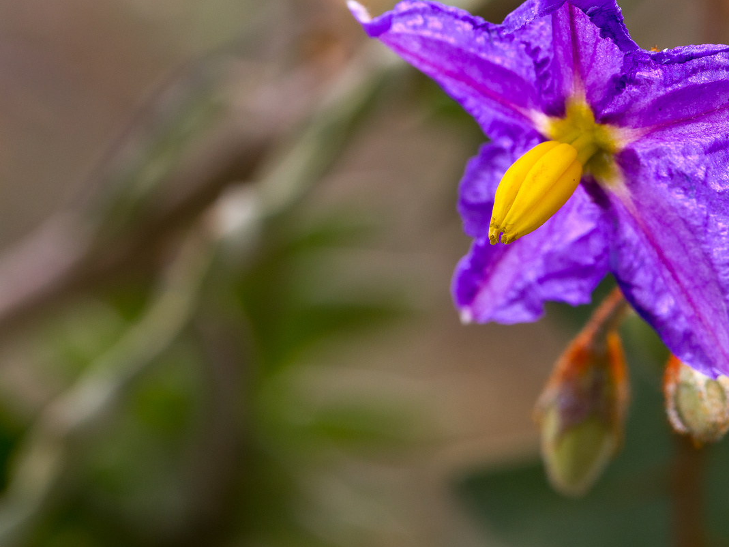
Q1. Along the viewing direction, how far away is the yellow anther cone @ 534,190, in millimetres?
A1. It's about 88 millimetres away.

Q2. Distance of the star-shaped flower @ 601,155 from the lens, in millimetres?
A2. I'd say 92 millimetres.

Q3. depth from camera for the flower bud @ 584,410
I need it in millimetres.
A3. That's 96 millimetres.

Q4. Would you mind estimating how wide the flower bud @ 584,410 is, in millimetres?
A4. I'd put it at 6 millimetres.

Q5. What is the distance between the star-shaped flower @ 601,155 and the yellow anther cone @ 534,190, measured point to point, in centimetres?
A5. Just about 0.6 centimetres.

